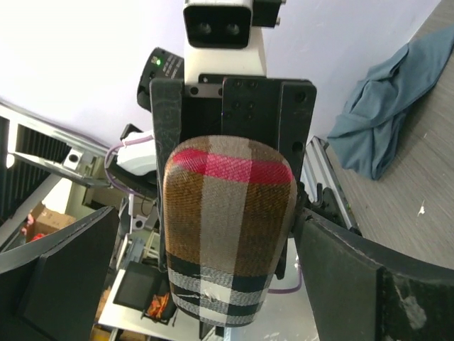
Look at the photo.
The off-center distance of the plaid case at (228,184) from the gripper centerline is 0.4 inches right.
